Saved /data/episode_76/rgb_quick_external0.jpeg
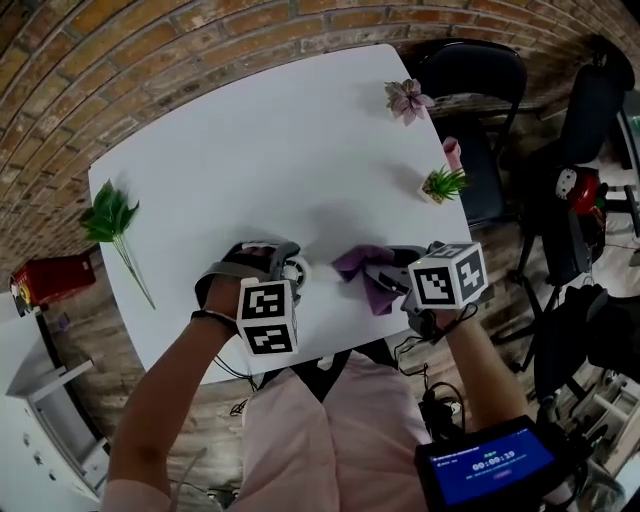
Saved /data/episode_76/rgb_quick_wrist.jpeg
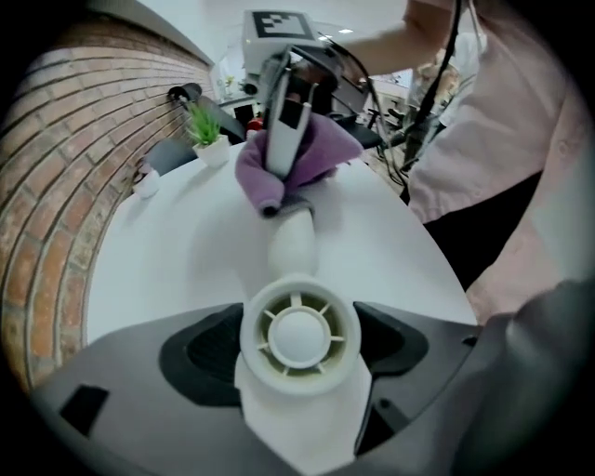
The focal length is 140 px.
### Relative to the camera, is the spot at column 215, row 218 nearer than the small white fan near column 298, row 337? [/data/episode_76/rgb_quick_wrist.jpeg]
no

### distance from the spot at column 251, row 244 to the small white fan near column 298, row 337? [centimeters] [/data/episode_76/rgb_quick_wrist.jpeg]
about 10.2 cm

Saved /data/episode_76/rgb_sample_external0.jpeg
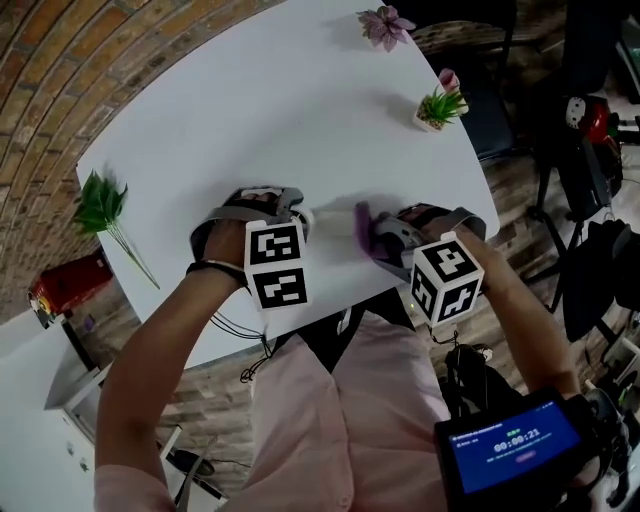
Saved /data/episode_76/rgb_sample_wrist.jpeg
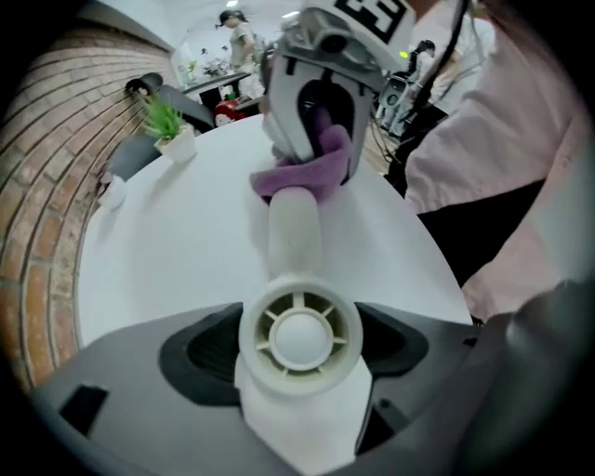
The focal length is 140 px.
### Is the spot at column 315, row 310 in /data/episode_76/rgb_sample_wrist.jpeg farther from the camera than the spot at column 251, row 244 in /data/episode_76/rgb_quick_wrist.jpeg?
no

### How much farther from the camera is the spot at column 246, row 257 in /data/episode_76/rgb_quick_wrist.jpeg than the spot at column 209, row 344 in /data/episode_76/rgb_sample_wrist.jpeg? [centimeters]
8.2 cm

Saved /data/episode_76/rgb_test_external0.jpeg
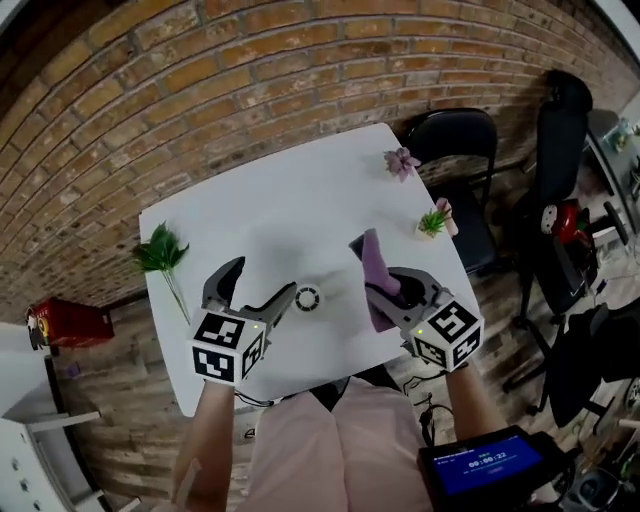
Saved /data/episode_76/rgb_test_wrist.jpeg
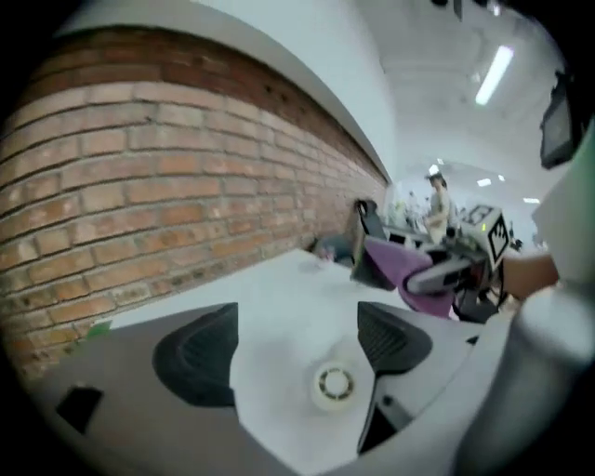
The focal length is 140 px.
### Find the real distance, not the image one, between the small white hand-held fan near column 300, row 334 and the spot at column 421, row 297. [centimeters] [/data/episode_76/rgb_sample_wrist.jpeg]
about 12.8 cm

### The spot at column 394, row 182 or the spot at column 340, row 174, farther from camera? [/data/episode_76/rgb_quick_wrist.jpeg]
the spot at column 394, row 182

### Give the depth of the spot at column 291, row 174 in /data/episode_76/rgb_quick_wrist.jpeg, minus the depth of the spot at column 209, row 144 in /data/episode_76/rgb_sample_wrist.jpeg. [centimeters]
-5.8 cm

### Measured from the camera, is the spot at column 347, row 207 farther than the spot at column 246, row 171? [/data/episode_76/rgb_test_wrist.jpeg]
yes

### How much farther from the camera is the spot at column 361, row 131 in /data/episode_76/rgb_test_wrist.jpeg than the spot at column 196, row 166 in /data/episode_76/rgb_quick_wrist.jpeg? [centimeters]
46.4 cm

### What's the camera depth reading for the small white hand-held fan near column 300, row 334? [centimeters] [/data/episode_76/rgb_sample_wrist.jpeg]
about 7.2 cm

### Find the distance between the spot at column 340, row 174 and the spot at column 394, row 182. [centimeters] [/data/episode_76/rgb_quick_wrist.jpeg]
about 144.4 cm

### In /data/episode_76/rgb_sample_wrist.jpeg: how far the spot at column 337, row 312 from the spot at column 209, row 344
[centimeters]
about 7.5 cm

